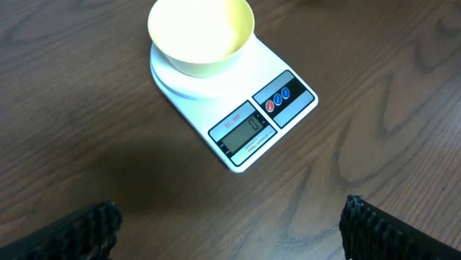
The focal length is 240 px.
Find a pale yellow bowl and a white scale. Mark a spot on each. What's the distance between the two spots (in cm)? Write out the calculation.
Pale yellow bowl: at (200, 29), depth ≈ 30.0 cm
White scale: at (242, 105), depth ≈ 29.1 cm
Difference in the image plane ≈ 11.3 cm
Depth difference = 30.0 − 29.1 = 0.9 cm
Distance = √(difference in the image plane² + depth difference²) = √(11.3² + 0.9²) = 11.3 cm
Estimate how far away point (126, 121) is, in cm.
30.0
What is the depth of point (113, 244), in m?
0.093
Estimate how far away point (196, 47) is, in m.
0.294
